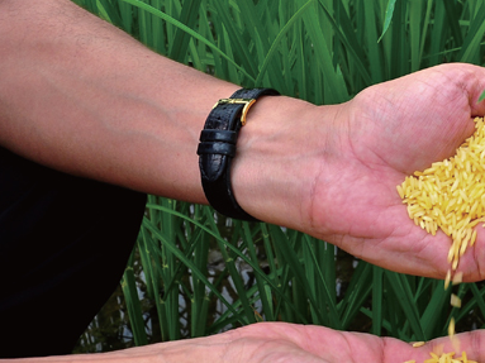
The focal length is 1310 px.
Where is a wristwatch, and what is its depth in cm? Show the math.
Position in the image: (226, 148)
Endpoints: (214, 209), (237, 90)
Size in pixels = √((237 − 214)² + (209 − 90)²) = 121 px
Actual size ≈ 5.5 cm
Depth = focal length × actual size ÷ size in pixels = 1310 × 5.5 ÷ 121 = 59.5 cm
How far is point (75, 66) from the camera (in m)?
0.611
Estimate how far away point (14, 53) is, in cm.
61.0
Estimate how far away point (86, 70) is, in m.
0.611
